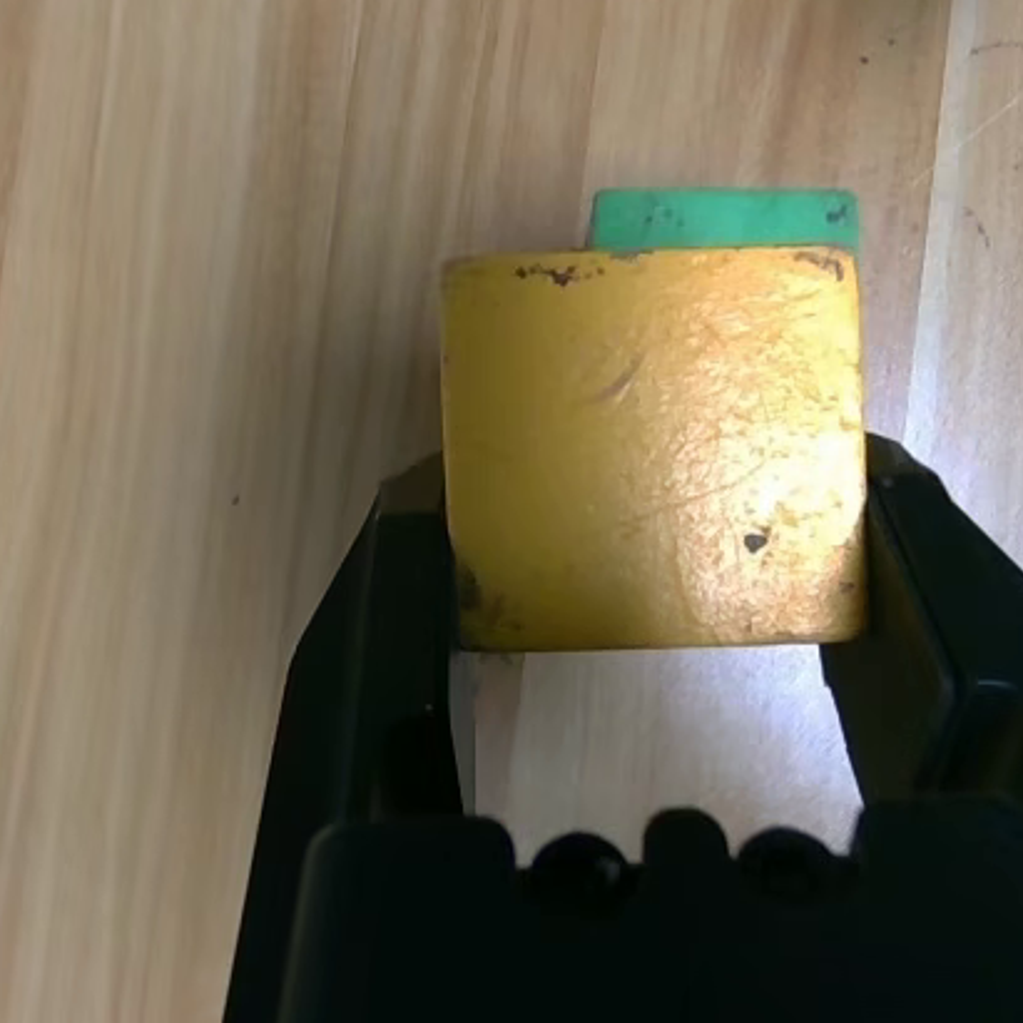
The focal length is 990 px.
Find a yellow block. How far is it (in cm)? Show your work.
Pixel: (658, 431)
Endpoints: (447, 455), (863, 441)
Size in pixels = √((863 - 447)² + (455 - 441)²) = 416 px
True size ≈ 4.2 cm
Distance = focal length × true size / size in pixels = 990 × 4.2 / 416 = 10.0 cm
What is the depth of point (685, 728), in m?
0.226
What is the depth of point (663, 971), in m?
0.055
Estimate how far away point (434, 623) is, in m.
0.090
